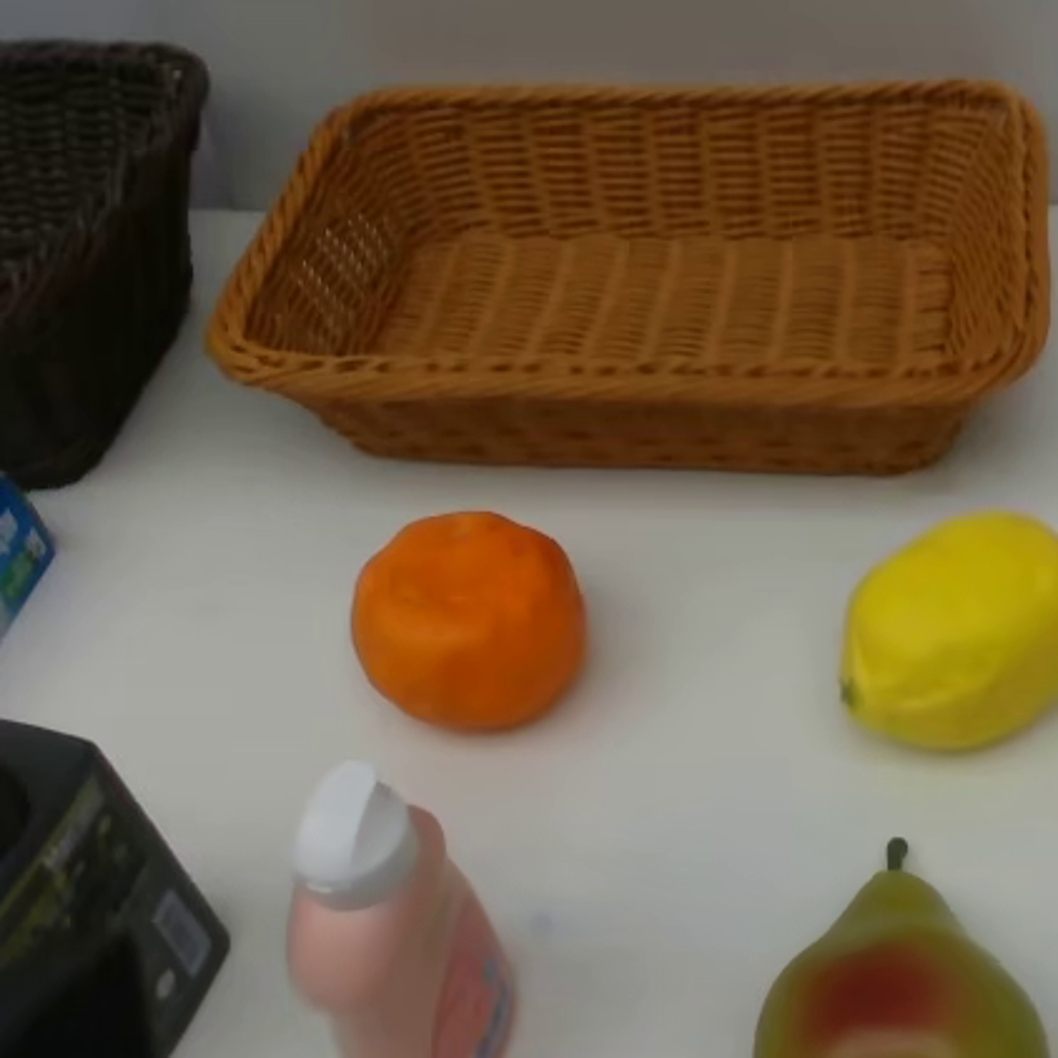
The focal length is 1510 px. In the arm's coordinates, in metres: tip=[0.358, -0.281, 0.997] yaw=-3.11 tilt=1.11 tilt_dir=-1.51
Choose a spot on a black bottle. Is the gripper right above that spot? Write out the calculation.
Black bottle: pixel (36, 853)
Spot straight below the gripper: below the picture
Error right in the picture ≈ -0.169 m
Error up in the picture ≈ 0.131 m
Picture right, in the arm's axes = (cos(yaw), sin(yaw)) = (cos(-3.11), sin(-3.11)) = (-1.000, -0.032)
Picture up, in the arm's axes = (-sin(yaw), cos(yaw)) = (0.032, -1.000)
Move = error right · picture right + error up · picture up = -0.169 · (-1.000, -0.032) + 0.131 · (0.032, -1.000) = (0.173, -0.126) m
New position = tip + move = (0.358, -0.281) + (0.173, -0.126) = (0.531, -0.407) m
Distance to move = √(0.173² + (-0.126)²) = 0.214 m
Lined up (within 0.02 m)? 0.214 ≥ 0.02, so no
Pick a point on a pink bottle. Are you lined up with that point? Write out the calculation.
Pink bottle: pixel (397, 953)
Spot straight below the gripper: below the picture
Error right in the picture ≈ -0.090 m
Error up in the picture ≈ 0.117 m
Picture right, in the arm's axes = (cos(yaw), sin(yaw)) = (cos(-3.11), sin(-3.11)) = (-1.000, -0.032)
Picture up, in the arm's axes = (-sin(yaw), cos(yaw)) = (0.032, -1.000)
Move = error right · picture right + error up · picture up = -0.090 · (-1.000, -0.032) + 0.117 · (0.032, -1.000) = (0.094, -0.114) m
New position = tip + move = (0.358, -0.281) + (0.094, -0.114) = (0.452, -0.395) m
Distance to move = √(0.094² + (-0.114)²) = 0.148 m
Lined up (within 0.02 m)? 0.148 ≥ 0.02, so no
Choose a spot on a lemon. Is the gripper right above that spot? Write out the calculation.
Lemon: pixel (971, 628)
Spot straight below the gripper: below the picture
Error right in the picture ≈ 0.057 m
Error up in the picture ≈ 0.225 m
Picture right, in the arm's axes = (cos(yaw), sin(yaw)) = (cos(-3.11), sin(-3.11)) = (-1.000, -0.032)
Picture up, in the arm's axes = (-sin(yaw), cos(yaw)) = (0.032, -1.000)
Move = error right · picture right + error up · picture up = 0.057 · (-1.000, -0.032) + 0.225 · (0.032, -1.000) = (-0.050, -0.227) m
New position = tip + move = (0.358, -0.281) + (-0.050, -0.227) = (0.308, -0.508) m
Distance to move = √((-0.050)² + (-0.227)²) = 0.232 m
Lined up (within 0.02 m)? 0.232 ≥ 0.02, so no
